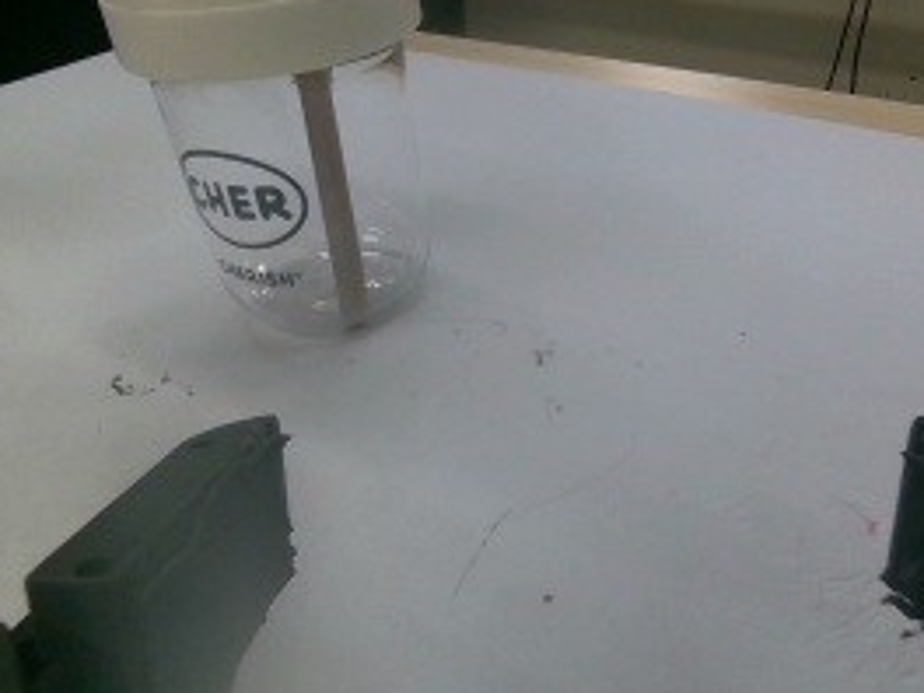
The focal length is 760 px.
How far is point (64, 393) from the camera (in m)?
0.23
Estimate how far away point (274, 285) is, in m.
0.23
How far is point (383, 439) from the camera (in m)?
0.21
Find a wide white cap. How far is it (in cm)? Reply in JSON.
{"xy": [194, 33], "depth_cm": 17.6}
